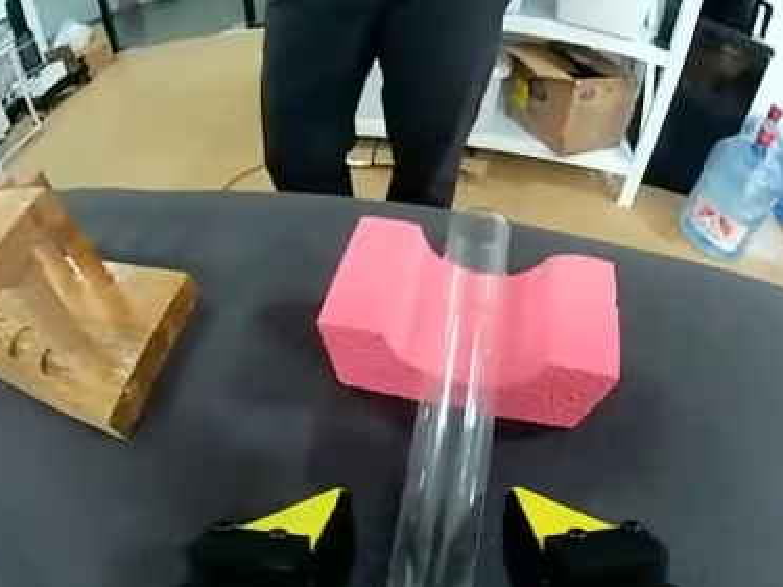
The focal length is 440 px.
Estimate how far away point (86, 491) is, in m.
0.111
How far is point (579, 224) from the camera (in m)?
1.310
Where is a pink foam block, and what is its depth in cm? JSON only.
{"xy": [525, 339], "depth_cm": 11.8}
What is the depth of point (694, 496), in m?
0.126
